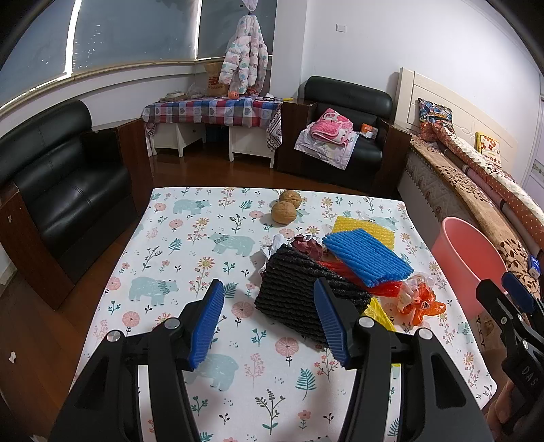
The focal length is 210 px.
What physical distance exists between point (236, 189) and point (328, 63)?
193.7 cm

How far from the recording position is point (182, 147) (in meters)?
1.72

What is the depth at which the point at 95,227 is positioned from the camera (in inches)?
27.90

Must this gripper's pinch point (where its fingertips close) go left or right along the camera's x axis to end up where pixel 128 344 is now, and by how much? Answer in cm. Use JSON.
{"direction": "left", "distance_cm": 5.9}

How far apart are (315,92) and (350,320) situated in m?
1.94

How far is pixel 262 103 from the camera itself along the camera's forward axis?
127.6 centimetres

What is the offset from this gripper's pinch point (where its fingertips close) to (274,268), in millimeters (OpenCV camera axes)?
(4, 0, 60)

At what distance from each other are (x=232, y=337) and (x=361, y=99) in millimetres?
1932

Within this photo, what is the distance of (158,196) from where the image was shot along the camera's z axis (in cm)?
35.2

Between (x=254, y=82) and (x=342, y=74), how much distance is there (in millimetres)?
831

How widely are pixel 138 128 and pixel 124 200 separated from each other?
14.61 inches

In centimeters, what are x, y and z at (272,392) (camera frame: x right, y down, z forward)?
(0.2, 14.6, 14.9)

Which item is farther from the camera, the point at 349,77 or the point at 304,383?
the point at 349,77

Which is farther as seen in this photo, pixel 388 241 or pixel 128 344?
pixel 388 241

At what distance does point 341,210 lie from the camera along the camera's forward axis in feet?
1.22

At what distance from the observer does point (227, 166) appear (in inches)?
63.61

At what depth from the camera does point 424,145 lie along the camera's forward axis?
110.4 centimetres

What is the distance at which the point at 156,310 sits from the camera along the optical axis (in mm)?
199

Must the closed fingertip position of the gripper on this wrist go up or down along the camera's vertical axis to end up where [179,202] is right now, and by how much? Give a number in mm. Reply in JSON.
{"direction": "up", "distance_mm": 86}

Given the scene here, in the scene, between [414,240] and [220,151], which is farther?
[220,151]

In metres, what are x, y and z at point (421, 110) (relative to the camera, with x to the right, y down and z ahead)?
(1.331, -1.061, 1.250)

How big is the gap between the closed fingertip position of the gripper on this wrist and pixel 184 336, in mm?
68

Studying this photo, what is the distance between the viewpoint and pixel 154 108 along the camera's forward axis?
1440 mm

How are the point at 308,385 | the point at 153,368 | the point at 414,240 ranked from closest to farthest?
the point at 153,368
the point at 308,385
the point at 414,240

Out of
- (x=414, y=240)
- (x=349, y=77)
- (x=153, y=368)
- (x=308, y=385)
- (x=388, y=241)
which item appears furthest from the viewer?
(x=349, y=77)

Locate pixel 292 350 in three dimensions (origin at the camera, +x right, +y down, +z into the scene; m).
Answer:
(0.022, 0.119, 0.184)

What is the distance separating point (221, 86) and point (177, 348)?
1.91 m
